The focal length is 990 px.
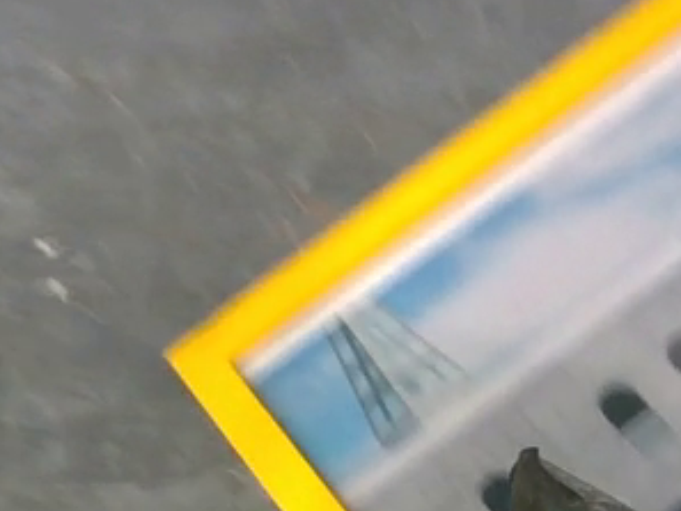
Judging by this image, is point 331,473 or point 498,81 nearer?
point 331,473

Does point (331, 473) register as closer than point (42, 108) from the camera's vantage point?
Yes

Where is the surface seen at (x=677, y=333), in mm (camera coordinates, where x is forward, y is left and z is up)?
(430, -139, -34)

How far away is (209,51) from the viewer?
1.745ft

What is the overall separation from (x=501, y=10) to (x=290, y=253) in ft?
0.542

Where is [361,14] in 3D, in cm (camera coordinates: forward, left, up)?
(53.0, -0.9, 12.2)

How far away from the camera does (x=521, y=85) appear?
0.498 metres

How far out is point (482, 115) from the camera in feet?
1.617

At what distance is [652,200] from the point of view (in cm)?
46.1

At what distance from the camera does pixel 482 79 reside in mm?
503

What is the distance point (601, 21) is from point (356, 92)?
12.2 cm

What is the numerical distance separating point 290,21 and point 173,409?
0.218m

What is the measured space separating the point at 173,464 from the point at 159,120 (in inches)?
7.29

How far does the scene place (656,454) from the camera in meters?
0.406

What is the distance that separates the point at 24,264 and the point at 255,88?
5.82 inches

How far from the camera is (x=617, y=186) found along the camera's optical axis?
0.466 meters

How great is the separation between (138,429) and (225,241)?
0.100 m

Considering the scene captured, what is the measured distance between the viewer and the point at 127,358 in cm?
45.3

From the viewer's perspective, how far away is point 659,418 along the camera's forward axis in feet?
1.356

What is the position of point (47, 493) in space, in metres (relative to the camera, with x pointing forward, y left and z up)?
(0.426, 0.132, -0.107)
